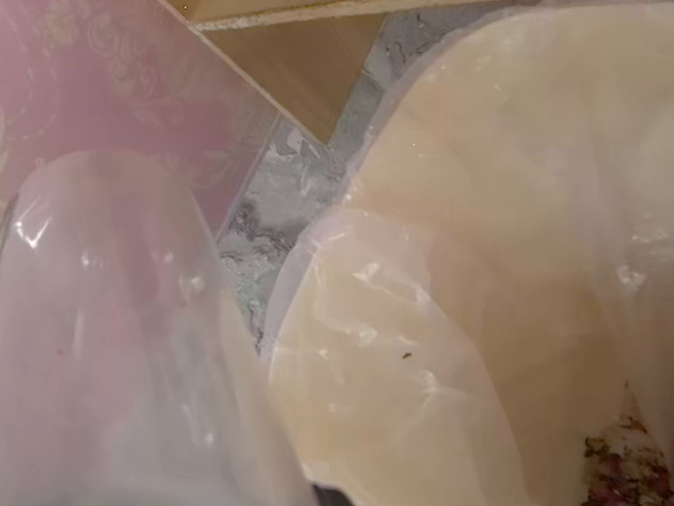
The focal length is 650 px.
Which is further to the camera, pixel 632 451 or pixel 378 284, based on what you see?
pixel 632 451

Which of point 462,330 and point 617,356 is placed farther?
point 617,356

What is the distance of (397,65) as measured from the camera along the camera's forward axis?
2.377ft

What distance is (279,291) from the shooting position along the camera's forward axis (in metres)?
0.315

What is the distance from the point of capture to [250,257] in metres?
0.732

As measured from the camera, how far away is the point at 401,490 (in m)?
0.267

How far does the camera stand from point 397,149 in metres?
0.324

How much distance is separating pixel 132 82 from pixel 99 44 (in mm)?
59

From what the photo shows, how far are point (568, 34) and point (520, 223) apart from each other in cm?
10.9

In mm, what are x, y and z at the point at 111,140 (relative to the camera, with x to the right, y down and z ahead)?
(-251, -117, 707)

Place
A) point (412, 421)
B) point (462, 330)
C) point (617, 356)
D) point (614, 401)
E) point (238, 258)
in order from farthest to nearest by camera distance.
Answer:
point (238, 258) → point (614, 401) → point (617, 356) → point (462, 330) → point (412, 421)

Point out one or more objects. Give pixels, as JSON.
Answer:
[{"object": "held jar", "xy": [106, 393]}]

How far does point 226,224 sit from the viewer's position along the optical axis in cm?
78.6

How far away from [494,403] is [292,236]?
1.293 feet

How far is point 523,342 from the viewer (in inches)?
16.55

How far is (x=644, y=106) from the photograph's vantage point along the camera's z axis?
32.7 centimetres

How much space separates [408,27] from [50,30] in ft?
1.251

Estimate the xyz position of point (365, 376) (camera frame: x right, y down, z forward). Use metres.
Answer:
(0.008, 0.046, 0.301)
